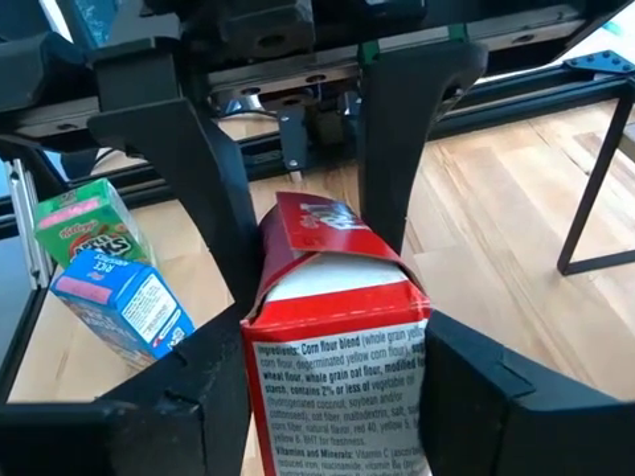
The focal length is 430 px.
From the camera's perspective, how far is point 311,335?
0.268 ft

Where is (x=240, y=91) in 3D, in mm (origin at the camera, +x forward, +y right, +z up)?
(127, -23, 44)

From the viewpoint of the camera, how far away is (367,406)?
86 mm

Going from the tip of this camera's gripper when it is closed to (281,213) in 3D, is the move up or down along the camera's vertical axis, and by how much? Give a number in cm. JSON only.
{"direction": "up", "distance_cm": 2.6}

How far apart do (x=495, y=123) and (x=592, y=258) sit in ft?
0.735

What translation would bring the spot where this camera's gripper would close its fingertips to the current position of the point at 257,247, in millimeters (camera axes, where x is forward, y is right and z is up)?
(21, -22, 16)

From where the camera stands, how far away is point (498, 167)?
500 mm

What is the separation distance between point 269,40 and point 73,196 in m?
0.341

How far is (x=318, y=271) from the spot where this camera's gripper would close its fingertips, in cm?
2.4

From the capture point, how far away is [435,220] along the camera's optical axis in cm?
45.8

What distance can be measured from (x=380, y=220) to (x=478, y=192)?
0.391 m

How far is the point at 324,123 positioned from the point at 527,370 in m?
0.485

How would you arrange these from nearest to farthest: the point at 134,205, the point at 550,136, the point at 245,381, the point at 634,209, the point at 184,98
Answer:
1. the point at 245,381
2. the point at 184,98
3. the point at 634,209
4. the point at 550,136
5. the point at 134,205

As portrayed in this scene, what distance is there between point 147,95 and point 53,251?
33.5 cm

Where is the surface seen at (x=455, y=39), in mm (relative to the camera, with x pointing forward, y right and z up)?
(116, 37, 53)

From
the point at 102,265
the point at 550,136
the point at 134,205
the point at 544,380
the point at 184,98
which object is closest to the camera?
the point at 544,380

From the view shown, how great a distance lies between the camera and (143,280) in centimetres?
29.8

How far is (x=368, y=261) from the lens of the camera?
92mm

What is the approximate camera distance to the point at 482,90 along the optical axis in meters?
0.576

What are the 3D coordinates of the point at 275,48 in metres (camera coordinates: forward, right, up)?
(0.110, -0.011, 0.049)

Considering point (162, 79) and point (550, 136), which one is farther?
point (550, 136)

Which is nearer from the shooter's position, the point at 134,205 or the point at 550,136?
the point at 550,136

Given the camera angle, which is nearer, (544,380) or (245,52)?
(544,380)

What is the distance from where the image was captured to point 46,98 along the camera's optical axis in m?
0.109

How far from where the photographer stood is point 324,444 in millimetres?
86

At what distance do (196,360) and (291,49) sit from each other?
8.3cm

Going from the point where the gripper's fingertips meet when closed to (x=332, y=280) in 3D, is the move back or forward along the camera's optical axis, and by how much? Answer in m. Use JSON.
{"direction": "back", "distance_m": 0.022}
